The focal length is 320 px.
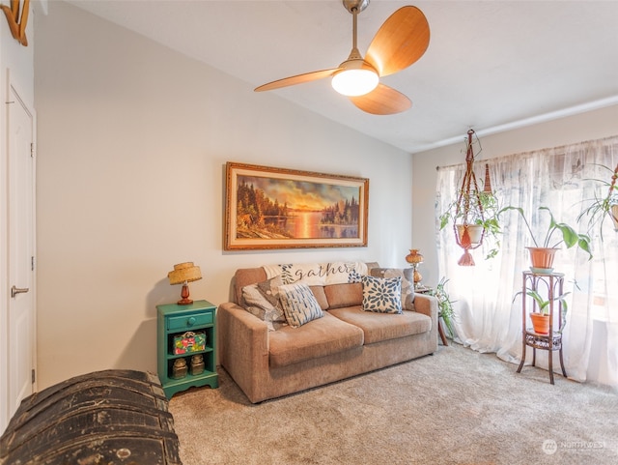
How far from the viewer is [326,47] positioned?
2.48 meters

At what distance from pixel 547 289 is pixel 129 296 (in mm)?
3911

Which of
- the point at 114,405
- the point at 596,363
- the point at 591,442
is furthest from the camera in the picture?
the point at 596,363

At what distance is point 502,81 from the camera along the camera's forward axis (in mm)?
2539

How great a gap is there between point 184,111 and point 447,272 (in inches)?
138

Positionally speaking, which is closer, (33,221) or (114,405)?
(114,405)

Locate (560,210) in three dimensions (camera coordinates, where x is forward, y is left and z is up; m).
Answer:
(3.02, -2.39, 0.21)

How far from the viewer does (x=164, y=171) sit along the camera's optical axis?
9.40ft

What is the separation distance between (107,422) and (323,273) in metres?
2.86

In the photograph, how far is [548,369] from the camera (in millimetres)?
2904

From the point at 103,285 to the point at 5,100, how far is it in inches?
59.1

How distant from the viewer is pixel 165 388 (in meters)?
2.50

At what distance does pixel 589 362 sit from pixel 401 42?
3210 millimetres

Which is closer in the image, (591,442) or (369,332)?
(591,442)

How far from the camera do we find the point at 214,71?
3074 mm

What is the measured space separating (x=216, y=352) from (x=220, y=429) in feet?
2.87

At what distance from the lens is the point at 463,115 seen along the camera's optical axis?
3221 mm

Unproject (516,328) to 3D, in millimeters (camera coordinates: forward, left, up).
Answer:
(3336, -2179, -1006)

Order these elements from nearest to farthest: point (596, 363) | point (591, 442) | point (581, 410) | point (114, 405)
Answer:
1. point (114, 405)
2. point (591, 442)
3. point (581, 410)
4. point (596, 363)

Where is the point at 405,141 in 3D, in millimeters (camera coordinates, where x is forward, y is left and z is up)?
(4160, -1261, 1191)

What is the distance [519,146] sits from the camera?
3352mm

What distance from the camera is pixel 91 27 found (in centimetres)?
253
